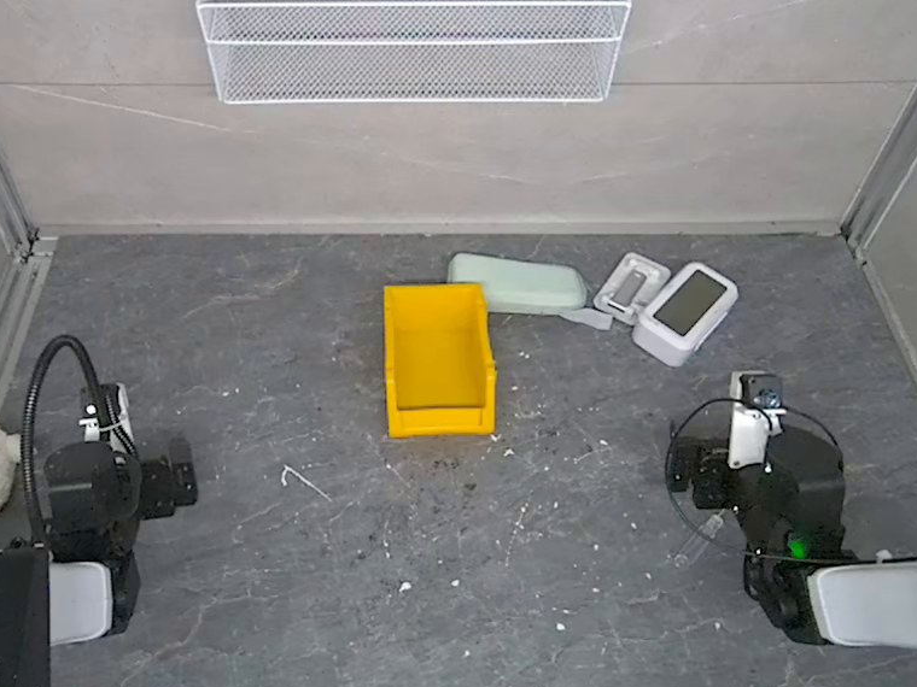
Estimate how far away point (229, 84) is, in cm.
97.8
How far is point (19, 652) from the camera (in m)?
0.469
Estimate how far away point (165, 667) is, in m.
0.859
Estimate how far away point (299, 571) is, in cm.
92.0
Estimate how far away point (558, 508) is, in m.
0.970
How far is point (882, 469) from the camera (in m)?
1.003
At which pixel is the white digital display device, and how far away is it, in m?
(695, 305), 1.094 m
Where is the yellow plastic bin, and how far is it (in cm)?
(439, 367), 106.1 cm
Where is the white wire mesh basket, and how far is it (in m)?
(331, 17), 0.923 m
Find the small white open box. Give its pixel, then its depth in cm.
(625, 294), 114.4 cm
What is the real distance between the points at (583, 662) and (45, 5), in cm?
92.1
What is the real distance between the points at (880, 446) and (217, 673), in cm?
78.1
